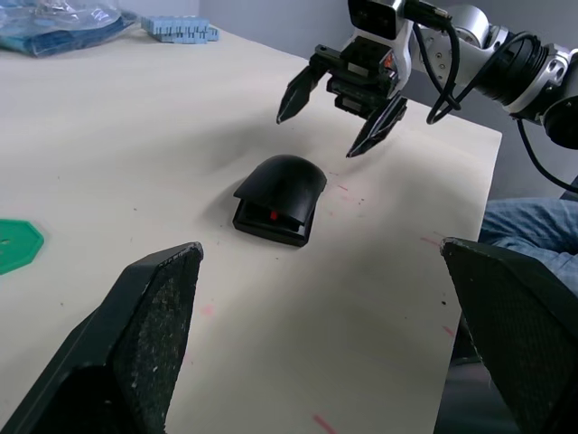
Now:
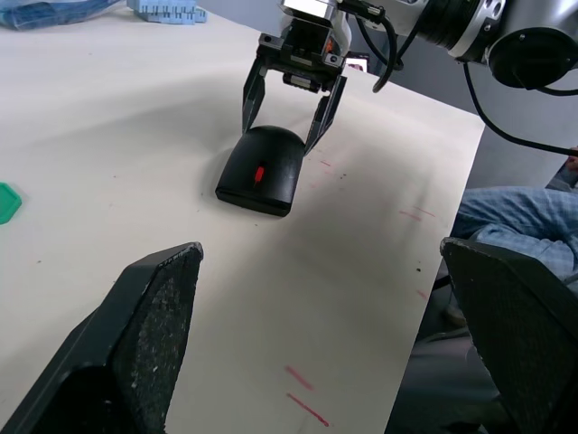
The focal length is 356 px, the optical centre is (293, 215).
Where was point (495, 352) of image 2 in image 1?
on the gripper
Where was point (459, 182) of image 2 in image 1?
[479, 203]
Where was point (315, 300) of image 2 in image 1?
[340, 340]
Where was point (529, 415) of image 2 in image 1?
on the gripper
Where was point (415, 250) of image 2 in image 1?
[439, 281]
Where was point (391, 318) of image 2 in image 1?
[419, 359]
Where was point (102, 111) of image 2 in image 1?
[119, 139]
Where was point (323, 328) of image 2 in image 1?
[350, 372]
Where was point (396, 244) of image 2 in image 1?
[419, 275]
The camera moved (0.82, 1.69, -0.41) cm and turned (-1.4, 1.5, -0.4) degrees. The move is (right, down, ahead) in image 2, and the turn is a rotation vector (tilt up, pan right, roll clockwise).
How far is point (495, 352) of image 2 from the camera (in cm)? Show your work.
Same point in image 1: it moves with the camera, so can't triangulate
Estimated depth ≈ 7.8 cm
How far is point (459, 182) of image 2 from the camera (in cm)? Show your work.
Same point in image 1: (479, 203)
Lens distortion: small
Without the rotation = (479, 203) rotated by (1.4, -1.5, 0.4) degrees = (468, 196)
Shift in y = 196 - 182 = 14 px
Pixels from centre = 196 - 215 = -19 px
Depth = (focal length * move down - pixels from centre * move ahead) / shift = (356 * 1.69 - (-19) * (-0.41)) / 14 = (601.64 - 7.79) / 14 = 593.85 / 14 = 42.4 cm
